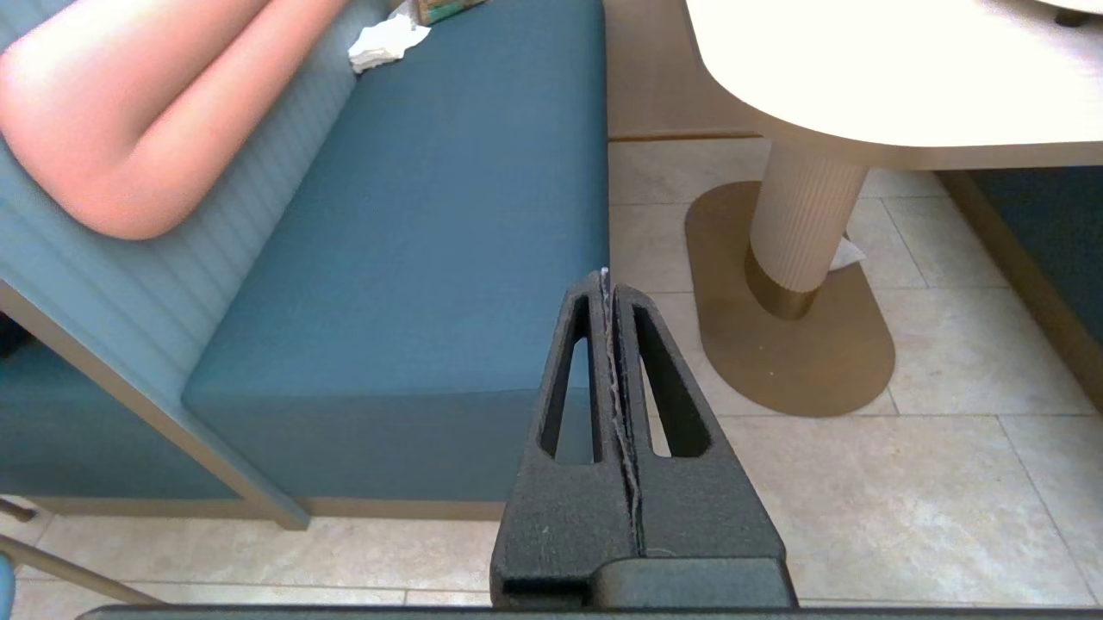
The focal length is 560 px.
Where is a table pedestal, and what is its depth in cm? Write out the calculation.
Position in the image: (794, 330)
Opposite edges: (770, 159), (808, 416)
Span in pixels = sqrt((808 - 770)**2 + (416 - 159)**2) = 260 px
Physical span ~ 47.9 cm
Distance from the camera = focal length * physical span / span in pixels = 560 * 47.9 / 260 = 103.2 cm
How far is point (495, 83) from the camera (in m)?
1.036
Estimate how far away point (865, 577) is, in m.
0.853
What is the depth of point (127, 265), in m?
0.581
